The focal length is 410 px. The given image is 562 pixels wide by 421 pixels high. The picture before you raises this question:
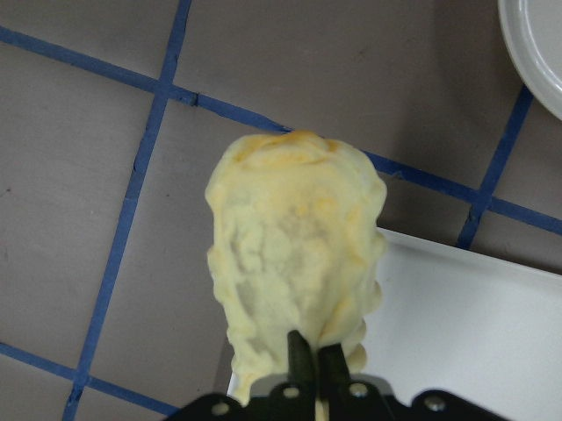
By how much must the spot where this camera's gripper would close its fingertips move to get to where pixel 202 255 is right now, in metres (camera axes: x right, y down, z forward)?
(-0.071, -0.024, 0.143)

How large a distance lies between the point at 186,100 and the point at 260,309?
0.191 meters

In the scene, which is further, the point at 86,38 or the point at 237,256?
the point at 86,38

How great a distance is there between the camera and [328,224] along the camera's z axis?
132mm

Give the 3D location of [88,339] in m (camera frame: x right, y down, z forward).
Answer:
(-0.153, 0.102, 0.321)

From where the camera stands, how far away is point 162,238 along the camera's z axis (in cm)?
30.4

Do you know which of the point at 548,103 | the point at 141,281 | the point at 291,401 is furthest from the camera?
the point at 141,281

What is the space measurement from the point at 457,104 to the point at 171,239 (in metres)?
0.223

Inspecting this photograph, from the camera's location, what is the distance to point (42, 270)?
0.315 meters

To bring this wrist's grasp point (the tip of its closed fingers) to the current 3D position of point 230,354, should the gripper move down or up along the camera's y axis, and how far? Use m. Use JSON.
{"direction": "down", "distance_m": 0.053}

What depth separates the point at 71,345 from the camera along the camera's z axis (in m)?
0.322

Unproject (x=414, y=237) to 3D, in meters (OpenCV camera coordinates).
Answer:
(0.092, 0.019, 0.285)

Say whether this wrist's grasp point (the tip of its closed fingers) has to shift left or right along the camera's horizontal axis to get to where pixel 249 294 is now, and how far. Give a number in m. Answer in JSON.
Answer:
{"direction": "left", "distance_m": 0.023}

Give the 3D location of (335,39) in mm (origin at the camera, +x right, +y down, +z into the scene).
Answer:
(35, -115, 274)

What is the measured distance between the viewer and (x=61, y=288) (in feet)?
1.035

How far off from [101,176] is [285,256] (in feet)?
0.709

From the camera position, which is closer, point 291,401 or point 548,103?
point 291,401

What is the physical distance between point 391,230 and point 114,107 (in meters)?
0.216

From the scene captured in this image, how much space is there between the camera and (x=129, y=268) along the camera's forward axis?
1.014 ft

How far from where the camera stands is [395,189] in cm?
28.5

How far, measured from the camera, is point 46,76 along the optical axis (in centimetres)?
29.2

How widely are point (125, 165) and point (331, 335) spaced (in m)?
0.220

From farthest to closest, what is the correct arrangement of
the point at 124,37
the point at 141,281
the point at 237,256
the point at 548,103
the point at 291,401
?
the point at 141,281
the point at 124,37
the point at 548,103
the point at 237,256
the point at 291,401

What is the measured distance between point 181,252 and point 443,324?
7.77 inches

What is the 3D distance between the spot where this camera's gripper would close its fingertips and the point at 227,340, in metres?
0.166

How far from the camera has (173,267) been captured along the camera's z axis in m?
0.306

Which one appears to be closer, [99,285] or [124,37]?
[124,37]
